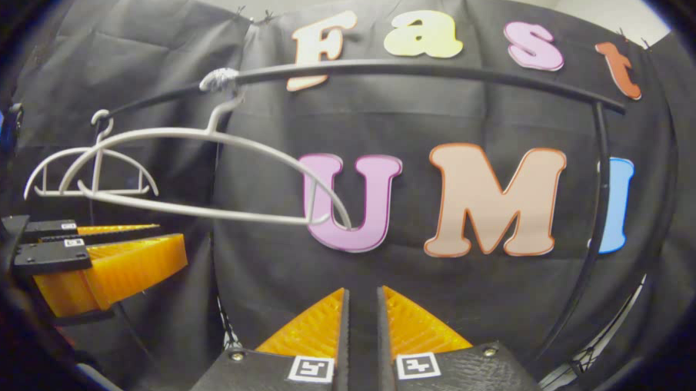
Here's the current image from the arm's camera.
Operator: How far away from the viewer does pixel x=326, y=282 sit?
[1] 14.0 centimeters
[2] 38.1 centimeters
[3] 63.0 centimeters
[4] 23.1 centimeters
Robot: [3] 63.0 centimeters
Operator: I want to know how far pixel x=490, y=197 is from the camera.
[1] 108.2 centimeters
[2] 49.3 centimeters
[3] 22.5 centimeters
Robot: [2] 49.3 centimeters
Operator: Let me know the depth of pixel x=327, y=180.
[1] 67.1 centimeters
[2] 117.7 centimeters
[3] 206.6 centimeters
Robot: [1] 67.1 centimeters
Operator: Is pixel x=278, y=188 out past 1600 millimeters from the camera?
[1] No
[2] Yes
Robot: [1] No
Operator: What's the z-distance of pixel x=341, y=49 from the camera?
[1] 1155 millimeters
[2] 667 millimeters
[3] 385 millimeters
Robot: [2] 667 millimeters
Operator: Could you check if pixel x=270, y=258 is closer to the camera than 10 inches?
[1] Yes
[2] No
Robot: [2] No
